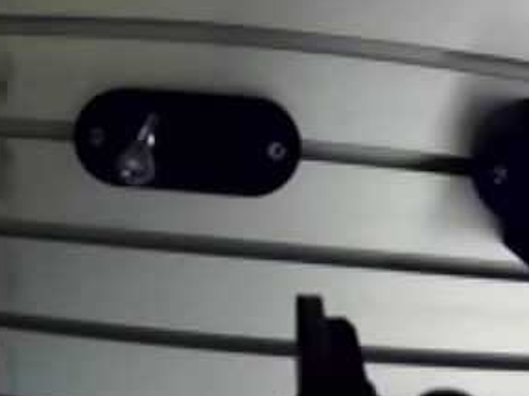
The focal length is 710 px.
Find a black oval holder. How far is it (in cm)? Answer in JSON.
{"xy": [198, 142], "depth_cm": 31.2}
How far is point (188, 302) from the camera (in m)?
0.35
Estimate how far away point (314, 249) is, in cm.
34.7
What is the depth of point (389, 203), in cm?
33.5
